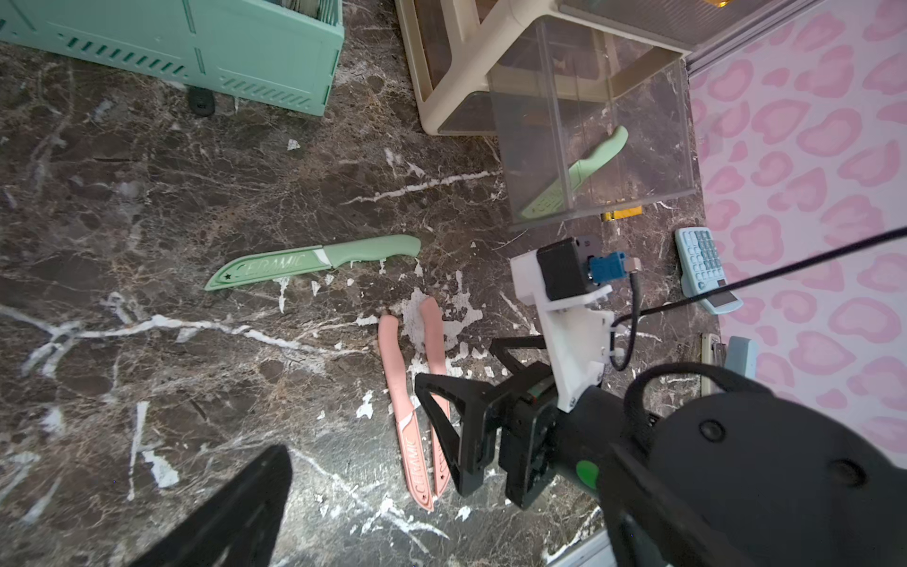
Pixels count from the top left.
Along the tool axis, the mint green fruit knife at pixel 253,268 sits beyond the tool tip by 15 cm.
Along the tool axis, the organizer at pixel 250,50 sits beyond the tool tip by 19 cm.
With respect to the fingers, the mint green fruit knife at pixel 253,268 is located on the left.
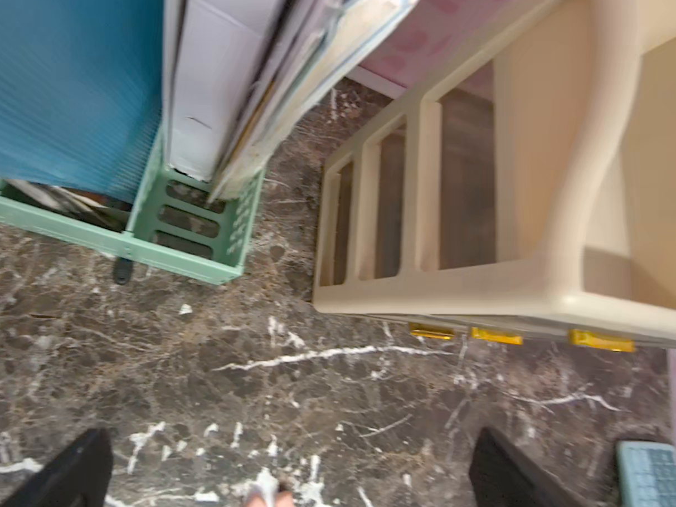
Along the tool axis, the organizer at pixel 596,182 sits beyond the tool tip by 8 cm.
With respect to the fingers, the organizer at pixel 596,182 is located on the right.
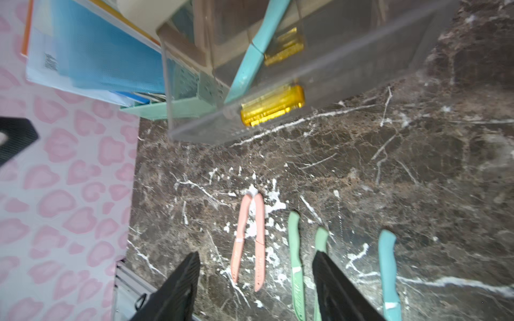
Along the tool axis, the green knife at pixel 297,272 sits beyond the tool tip by 13 cm.
With respect to the fingers, the green knife at pixel 297,272 is located on the right.
